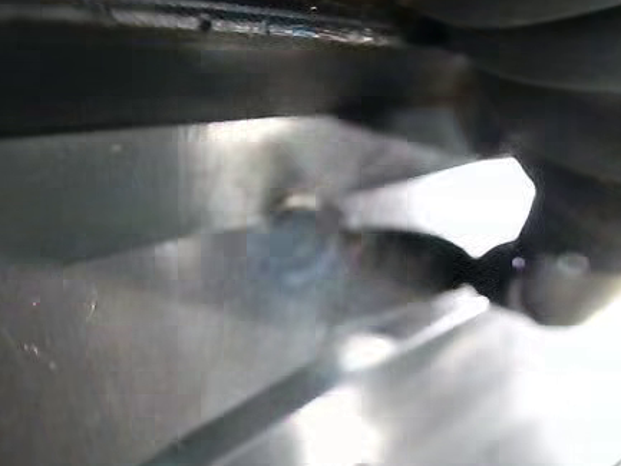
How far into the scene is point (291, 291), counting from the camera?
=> It's 95 mm away.
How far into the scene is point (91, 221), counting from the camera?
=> It's 77 mm away.
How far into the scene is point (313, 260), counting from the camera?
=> It's 97 mm away.
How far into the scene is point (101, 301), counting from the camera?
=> It's 79 mm away.
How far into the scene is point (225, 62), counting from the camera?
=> It's 65 mm away.
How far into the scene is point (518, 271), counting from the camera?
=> It's 96 mm away.
